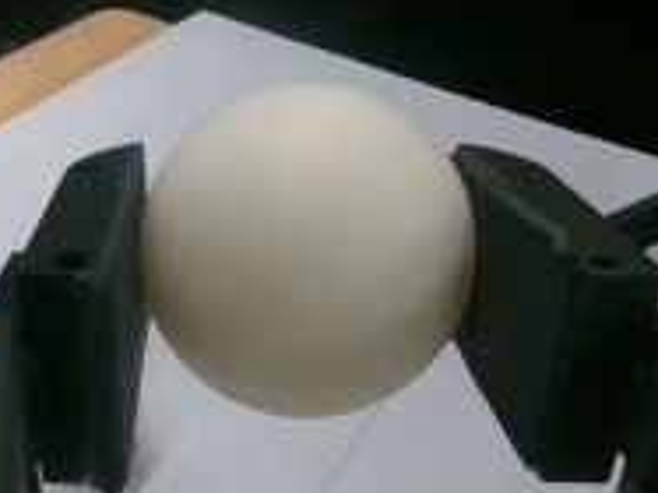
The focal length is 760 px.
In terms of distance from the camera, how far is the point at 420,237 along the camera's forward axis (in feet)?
0.313

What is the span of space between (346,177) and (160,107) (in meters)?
0.440

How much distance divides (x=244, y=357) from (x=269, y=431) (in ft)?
0.762

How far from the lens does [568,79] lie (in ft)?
3.886

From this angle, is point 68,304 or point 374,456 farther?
point 374,456

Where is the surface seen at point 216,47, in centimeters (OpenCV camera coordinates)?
(-8.7, -15.2, 58.3)

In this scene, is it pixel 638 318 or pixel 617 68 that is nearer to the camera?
pixel 638 318

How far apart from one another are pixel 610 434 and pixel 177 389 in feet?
0.860

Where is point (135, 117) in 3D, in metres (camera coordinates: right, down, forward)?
(-0.128, -0.085, 0.495)

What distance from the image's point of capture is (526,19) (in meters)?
1.189

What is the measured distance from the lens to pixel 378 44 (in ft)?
4.517

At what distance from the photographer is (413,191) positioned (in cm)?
9.7

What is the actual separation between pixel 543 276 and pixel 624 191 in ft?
1.417

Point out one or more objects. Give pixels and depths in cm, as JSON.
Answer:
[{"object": "smooth cream-white ball", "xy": [307, 251], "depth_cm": 9.0}]

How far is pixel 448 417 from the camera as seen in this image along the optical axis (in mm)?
336

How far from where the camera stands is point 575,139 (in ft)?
1.743

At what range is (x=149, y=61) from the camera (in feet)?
1.822

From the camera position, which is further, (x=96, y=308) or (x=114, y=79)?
(x=114, y=79)
